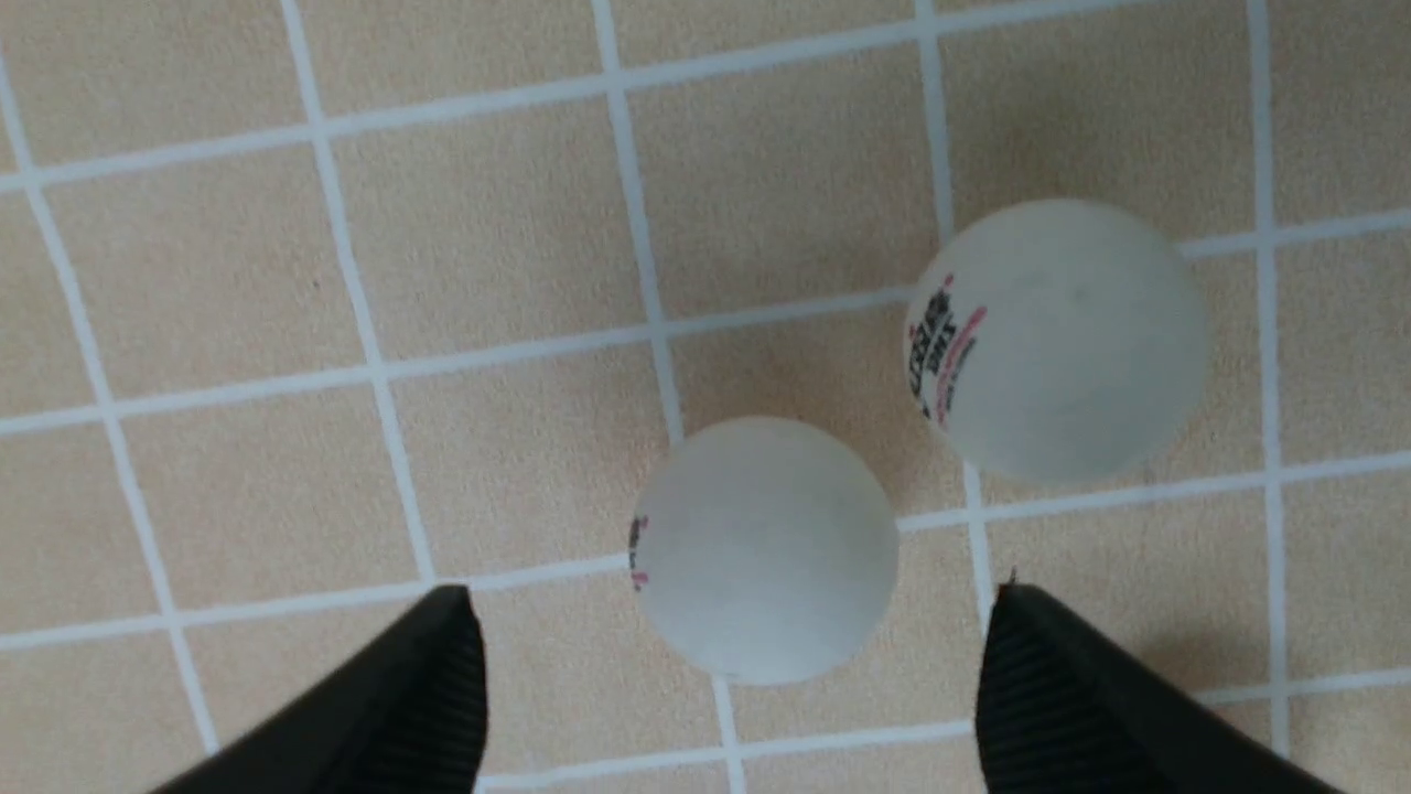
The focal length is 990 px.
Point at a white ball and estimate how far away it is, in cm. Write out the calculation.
Pixel: (766, 538)
Edge pixels: (632, 539), (897, 563)
Size in the image = sqrt((897 - 632)^2 + (563 - 539)^2) = 266 px
Real size ≈ 3.8 cm
Distance = focal length * real size / size in the image = 990 * 3.8 / 266 = 14.1 cm
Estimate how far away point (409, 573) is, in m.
0.175
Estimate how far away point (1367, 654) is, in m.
0.170
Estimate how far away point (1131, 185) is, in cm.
15.4
